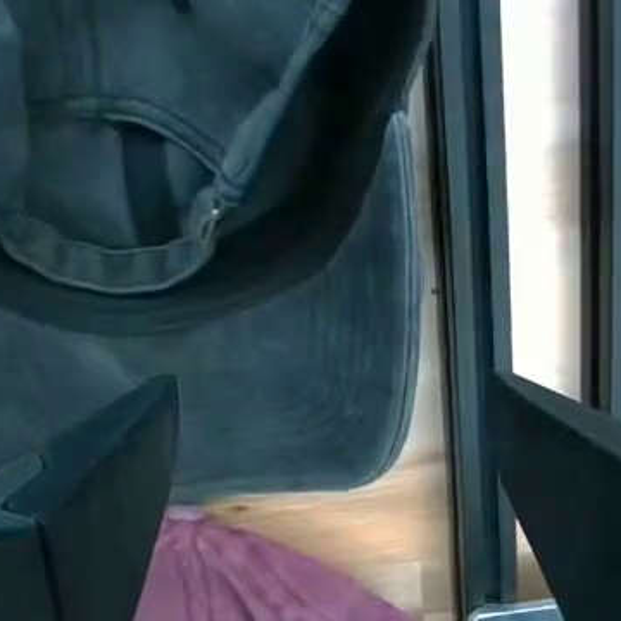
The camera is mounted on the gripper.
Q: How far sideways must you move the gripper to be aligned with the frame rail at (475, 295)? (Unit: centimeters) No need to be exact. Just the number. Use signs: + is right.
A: +5
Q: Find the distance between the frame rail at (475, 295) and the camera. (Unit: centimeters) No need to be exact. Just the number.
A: 20
